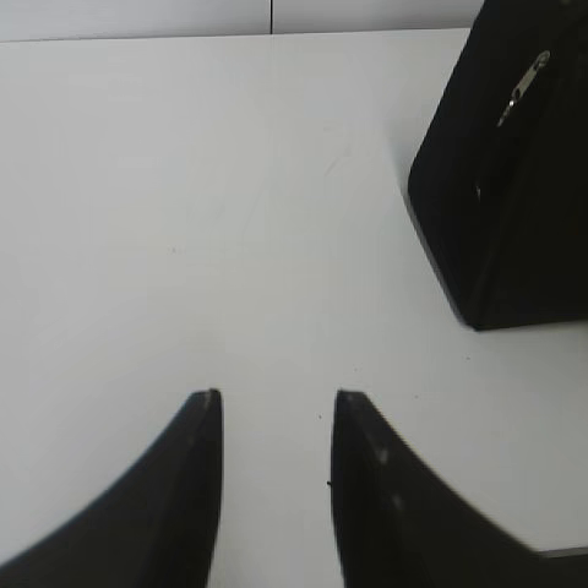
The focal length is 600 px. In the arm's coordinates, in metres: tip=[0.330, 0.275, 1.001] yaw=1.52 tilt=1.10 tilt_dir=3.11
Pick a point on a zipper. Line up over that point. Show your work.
Zipper: pixel (522, 88)
Where the gripper would land: below the picture
Gap right in the picture ≈ 0.136 m
Gap up in the picture ≈ 0.246 m
Picture right, in the arm's axes = (cos(yaw), sin(yaw)) = (cos(1.52), sin(1.52)) = (0.051, 0.999)
Picture up, in the arm's axes = (-sin(yaw), cos(yaw)) = (-0.999, 0.051)
Move = gap right · picture right + gap up · picture up = 0.136 · (0.051, 0.999) + 0.246 · (-0.999, 0.051) = (-0.239, 0.148) m
Target = tip + move = (0.330, 0.275) + (-0.239, 0.148) = (0.091, 0.423) m
Distance to move = √((-0.239)² + 0.148²) = 0.281 m
Lined up before the move (within 0.02 m)? 0.281 ≥ 0.02, so no
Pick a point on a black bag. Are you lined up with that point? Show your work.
Black bag: pixel (510, 196)
Where the gripper would land: below the picture
Gap right in the picture ≈ 0.140 m
Gap up in the picture ≈ 0.223 m
Picture right, in the arm's axes = (cos(yaw), sin(yaw)) = (cos(1.52), sin(1.52)) = (0.051, 0.999)
Picture up, in the arm's axes = (-sin(yaw), cos(yaw)) = (-0.999, 0.051)
Move = gap right · picture right + gap up · picture up = 0.140 · (0.051, 0.999) + 0.223 · (-0.999, 0.051) = (-0.216, 0.151) m
Target = tip + move = (0.330, 0.275) + (-0.216, 0.151) = (0.114, 0.426) m
Distance to move = √((-0.216)² + 0.151²) = 0.264 m
Lined up (within 0.02 m)? 0.264 ≥ 0.02, so no
